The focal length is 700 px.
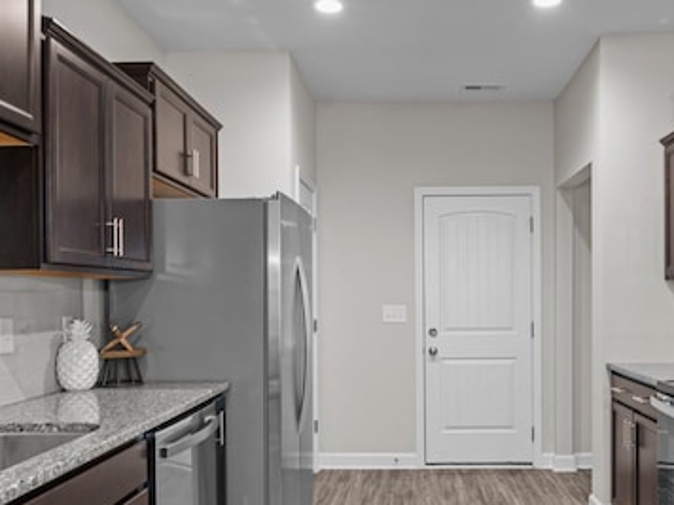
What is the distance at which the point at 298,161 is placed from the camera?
4.69 m

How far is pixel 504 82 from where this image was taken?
16.1 ft

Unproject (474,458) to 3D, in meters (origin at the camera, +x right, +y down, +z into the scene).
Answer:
(1.05, 1.58, 5.23)

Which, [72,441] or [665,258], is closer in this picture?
[72,441]

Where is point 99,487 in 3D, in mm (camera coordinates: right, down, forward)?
(-639, 637, 1929)

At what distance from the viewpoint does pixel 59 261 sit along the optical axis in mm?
2403

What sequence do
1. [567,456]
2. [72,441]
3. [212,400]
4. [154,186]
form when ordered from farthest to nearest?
[567,456], [154,186], [212,400], [72,441]

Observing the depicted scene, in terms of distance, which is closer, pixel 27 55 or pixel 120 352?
pixel 27 55

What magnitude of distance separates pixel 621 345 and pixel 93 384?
2756mm

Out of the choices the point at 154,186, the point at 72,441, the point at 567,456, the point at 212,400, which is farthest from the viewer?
the point at 567,456

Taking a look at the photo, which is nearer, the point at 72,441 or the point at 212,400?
the point at 72,441

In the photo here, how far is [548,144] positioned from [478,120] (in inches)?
22.4

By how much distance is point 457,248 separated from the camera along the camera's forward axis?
537cm

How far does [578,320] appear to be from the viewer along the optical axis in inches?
206

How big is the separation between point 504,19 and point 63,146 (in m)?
2.46

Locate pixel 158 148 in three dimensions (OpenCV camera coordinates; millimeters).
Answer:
(-803, -465, 3344)

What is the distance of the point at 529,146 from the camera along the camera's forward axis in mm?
5371

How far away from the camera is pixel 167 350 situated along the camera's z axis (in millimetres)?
3186

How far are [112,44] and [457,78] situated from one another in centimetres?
224

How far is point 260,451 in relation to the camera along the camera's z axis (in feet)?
10.2

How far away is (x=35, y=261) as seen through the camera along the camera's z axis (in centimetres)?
232

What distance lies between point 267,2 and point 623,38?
6.58 feet
